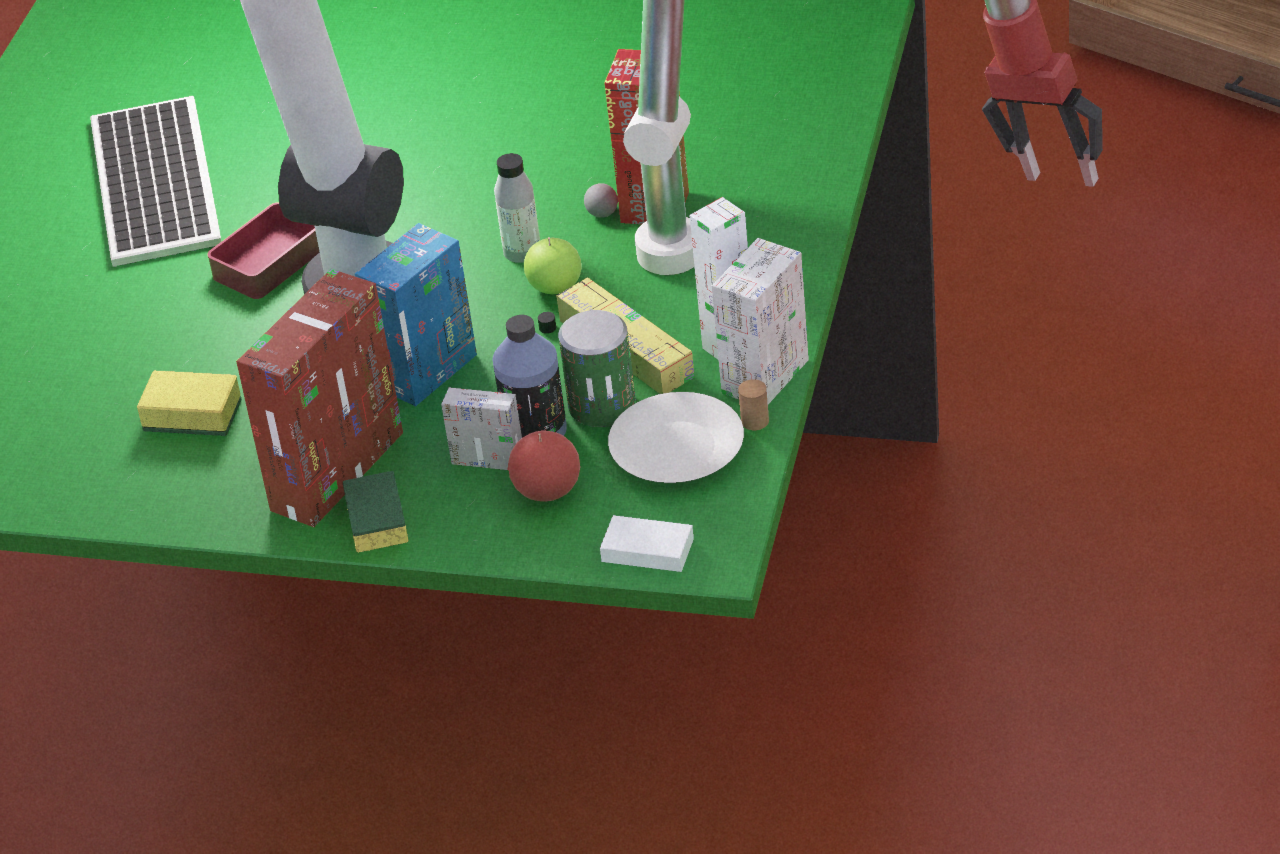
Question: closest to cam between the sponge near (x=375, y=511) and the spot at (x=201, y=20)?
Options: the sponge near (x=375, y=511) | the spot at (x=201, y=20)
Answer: the sponge near (x=375, y=511)

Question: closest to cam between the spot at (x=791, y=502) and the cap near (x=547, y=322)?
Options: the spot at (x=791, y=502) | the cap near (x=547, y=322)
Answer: the cap near (x=547, y=322)

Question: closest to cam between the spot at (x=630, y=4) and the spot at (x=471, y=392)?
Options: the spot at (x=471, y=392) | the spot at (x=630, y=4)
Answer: the spot at (x=471, y=392)

